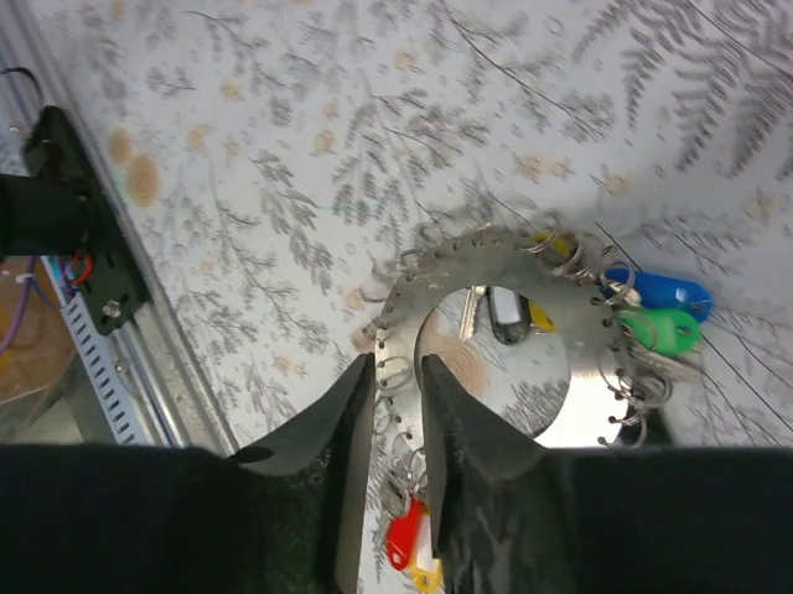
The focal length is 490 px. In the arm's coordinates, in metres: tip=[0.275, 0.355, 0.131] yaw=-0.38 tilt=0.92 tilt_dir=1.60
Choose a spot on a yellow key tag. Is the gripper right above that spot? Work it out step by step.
Yellow key tag: at (425, 572)
Going straight down, the gripper lands at: (506, 327)
Gap right in the picture ≈ -0.043 m
Gap up in the picture ≈ -0.140 m
Picture right, in the arm's axes = (cos(yaw), sin(yaw)) = (cos(-0.38), sin(-0.38)) = (0.929, -0.371)
Picture up, in the arm's axes = (-sin(yaw), cos(yaw)) = (0.371, 0.929)
Move = gap right × picture right + gap up × picture up = -0.043 × (0.929, -0.371) + (-0.140) × (0.371, 0.929) = (-0.092, -0.114) m
Target = tip + move = (0.275, 0.355) + (-0.092, -0.114) = (0.183, 0.241) m
Length of the move = √((-0.092)² + (-0.114)²) = 0.146 m
Lined up (within 0.02 m)? 0.146 ≥ 0.02, so no
